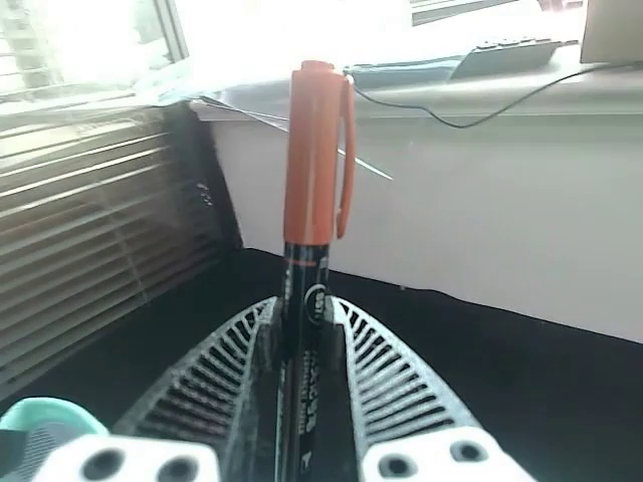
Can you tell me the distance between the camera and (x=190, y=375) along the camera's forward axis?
0.322 feet

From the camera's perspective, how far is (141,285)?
76.8 cm

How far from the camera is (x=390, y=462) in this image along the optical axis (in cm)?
7.5

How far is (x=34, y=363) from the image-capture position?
65.8cm

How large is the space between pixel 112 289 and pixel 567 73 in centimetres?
68.8

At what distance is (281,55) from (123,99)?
0.878 ft

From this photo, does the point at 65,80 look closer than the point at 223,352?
No

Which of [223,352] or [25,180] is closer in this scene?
[223,352]

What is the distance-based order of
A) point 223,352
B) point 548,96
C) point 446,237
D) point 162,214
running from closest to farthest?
point 223,352
point 548,96
point 446,237
point 162,214

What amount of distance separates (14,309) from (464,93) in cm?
64.5

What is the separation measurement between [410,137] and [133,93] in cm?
46.8

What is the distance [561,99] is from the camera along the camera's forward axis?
0.379 m

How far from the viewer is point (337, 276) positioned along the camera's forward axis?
0.735 meters

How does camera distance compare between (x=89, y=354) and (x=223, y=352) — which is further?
(x=89, y=354)

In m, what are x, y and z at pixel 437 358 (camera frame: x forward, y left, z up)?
(0.525, -0.120, -0.137)

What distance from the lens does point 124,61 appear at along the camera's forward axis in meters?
0.701

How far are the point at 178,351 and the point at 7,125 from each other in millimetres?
379

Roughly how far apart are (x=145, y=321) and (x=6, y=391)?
20.3 cm

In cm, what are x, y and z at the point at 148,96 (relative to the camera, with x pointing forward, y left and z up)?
(73.4, 29.9, 23.3)

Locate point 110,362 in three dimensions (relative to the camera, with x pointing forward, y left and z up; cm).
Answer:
(66.5, 32.7, -17.7)

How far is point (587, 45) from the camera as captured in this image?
0.364m

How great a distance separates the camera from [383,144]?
0.540 metres

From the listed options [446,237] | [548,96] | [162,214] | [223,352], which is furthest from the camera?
[162,214]
